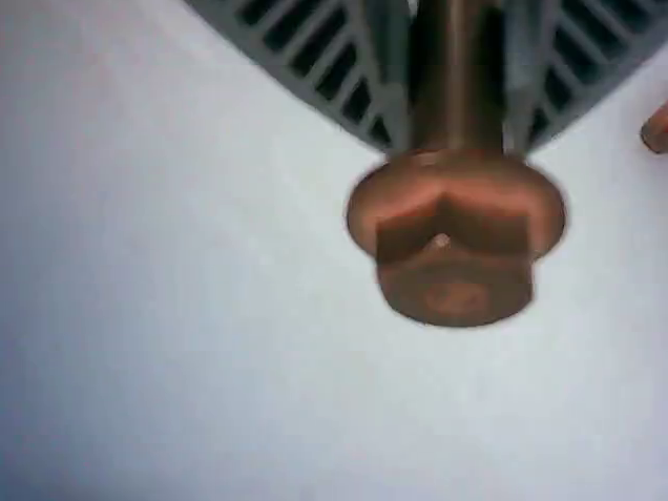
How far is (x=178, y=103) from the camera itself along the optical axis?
260 millimetres

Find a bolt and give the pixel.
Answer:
(456, 245)

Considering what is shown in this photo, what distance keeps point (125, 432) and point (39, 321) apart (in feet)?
0.27

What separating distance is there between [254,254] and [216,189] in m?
0.04

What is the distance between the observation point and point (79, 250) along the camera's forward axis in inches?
10.81

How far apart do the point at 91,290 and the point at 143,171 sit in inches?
2.96

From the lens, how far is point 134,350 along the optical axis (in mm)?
272

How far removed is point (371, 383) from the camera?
0.25 metres

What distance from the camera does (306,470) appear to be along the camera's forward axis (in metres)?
0.26

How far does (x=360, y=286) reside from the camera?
25.2 cm

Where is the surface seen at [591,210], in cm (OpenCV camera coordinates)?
(12.7, -2.0, 23.6)

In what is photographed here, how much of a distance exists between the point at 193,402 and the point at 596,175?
0.24 m

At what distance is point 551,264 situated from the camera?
23.9cm

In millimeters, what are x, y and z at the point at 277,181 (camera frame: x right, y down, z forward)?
(-30, -38, 257)

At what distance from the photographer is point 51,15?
0.879 ft
